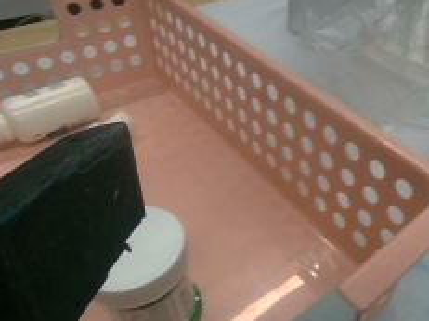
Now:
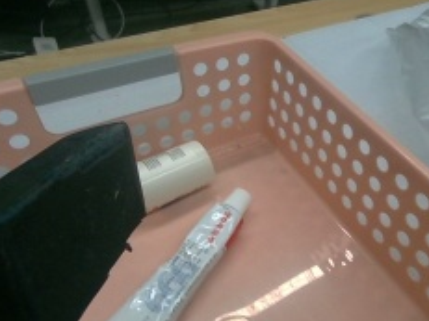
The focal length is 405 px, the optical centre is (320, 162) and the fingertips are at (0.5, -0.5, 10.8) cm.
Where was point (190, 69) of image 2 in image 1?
[63, 8]
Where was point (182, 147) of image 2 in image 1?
[64, 82]
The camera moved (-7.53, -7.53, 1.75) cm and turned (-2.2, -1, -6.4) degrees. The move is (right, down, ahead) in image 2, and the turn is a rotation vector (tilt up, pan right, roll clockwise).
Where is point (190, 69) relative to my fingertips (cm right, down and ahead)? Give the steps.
In image 1: (63, 8)
Lens distortion: small
With the camera's turn undone = (63, 8) rotated by (2.2, 1, 6.4) degrees = (88, -36)
Parallax in y = -36 − 69 = -105 px
Pixels from centre = -36 − 162 = -198 px
Depth = (focal length × move down − pixels from centre × move ahead) ÷ parallax = (405 × (-7.53) − (-198) × 1.75) ÷ (-105) = (-3049.65 − (-346.5)) ÷ (-105) = -2703.15 ÷ (-105) = 25.7 cm
Right of the camera = (x − centre x) × depth ÷ focal length = (190 − 320) × 25.7 ÷ 405 = -8.2 cm
Down from the camera = (y − centre y) × depth ÷ focal length = (69 − 162) × 25.7 ÷ 405 = -5.9 cm
From the fingertips = (right, down, depth) − fingertips = (-8.2, -5.9, 25.7) − (0.5, -0.5, 10.8) = (-8.7, -5.4, 14.9) cm
If I closed now, would that point be between the fingertips? no
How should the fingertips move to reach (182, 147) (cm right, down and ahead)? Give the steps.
In image 1: (64, 82)
Lens distortion: small
With the camera's turn undone = (64, 82) rotated by (2.2, 1, 6.4) degrees = (83, 39)
Parallax in y = 39 − 147 = -108 px
Pixels from centre = 39 − 162 = -123 px
Depth = (focal length × move down − pixels from centre × move ahead) ÷ parallax = (405 × (-7.53) − (-123) × 1.75) ÷ (-108) = (-3049.65 − (-215.25)) ÷ (-108) = -2834.4 ÷ (-108) = 26.2 cm
Right of the camera = (x − centre x) × depth ÷ focal length = (182 − 320) × 26.2 ÷ 405 = -8.9 cm
Down from the camera = (y − centre y) × depth ÷ focal length = (147 − 162) × 26.2 ÷ 405 = -1.0 cm
From the fingertips = (right, down, depth) − fingertips = (-8.9, -1.0, 26.2) − (0.5, -0.5, 10.8) = (-9.4, -0.5, 15.4) cm
If I closed now, would that point be between the fingertips? no
